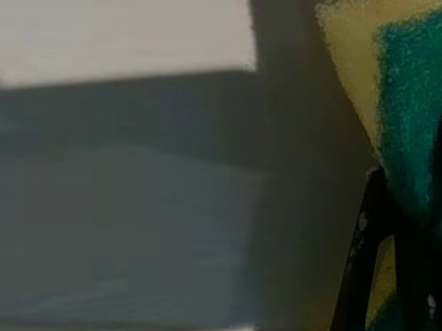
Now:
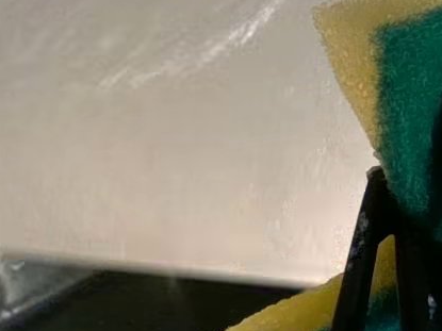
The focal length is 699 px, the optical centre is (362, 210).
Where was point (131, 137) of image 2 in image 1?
out of view
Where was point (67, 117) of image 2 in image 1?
out of view
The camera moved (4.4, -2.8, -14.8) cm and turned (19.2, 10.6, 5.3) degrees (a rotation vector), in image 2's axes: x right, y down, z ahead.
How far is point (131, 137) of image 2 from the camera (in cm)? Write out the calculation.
Match in image 1: out of view, so can't triangulate
Depth ≈ 37.8 cm
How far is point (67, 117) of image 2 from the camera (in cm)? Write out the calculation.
Match in image 1: out of view, so can't triangulate
Depth ≈ 36.3 cm
